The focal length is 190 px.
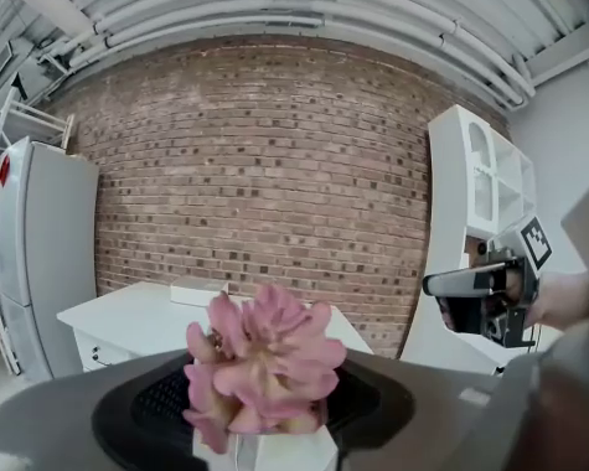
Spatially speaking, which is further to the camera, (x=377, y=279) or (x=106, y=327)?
(x=377, y=279)

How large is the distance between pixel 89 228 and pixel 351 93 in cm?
189.4

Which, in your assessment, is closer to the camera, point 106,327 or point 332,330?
point 106,327

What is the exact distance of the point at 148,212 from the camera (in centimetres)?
93.3

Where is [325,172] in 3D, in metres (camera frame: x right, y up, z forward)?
(0.176, 0.349, 1.044)

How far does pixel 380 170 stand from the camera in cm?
108.1

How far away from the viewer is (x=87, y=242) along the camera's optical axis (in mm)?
766

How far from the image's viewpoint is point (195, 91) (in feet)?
3.150

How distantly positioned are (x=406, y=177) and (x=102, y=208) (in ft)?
6.578

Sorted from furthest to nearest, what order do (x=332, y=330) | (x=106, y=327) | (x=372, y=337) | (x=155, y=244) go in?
(x=372, y=337), (x=155, y=244), (x=332, y=330), (x=106, y=327)

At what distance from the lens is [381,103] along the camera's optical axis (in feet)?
3.580

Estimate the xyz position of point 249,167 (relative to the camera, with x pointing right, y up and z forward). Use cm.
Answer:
(-23.7, 37.9, 99.9)

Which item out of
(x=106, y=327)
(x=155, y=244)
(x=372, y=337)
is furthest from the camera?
(x=372, y=337)

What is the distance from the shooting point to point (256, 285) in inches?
39.51

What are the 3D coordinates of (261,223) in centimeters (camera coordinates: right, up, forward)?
(-18.0, 6.6, 100.6)

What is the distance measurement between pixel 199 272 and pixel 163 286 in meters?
0.253

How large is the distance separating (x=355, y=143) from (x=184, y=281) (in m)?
1.228

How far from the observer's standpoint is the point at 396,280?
1.095 metres

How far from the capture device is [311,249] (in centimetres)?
103.6

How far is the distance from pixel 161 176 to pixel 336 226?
1070mm

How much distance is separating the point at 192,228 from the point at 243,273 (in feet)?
1.283

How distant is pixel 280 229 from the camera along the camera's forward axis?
3.338 feet
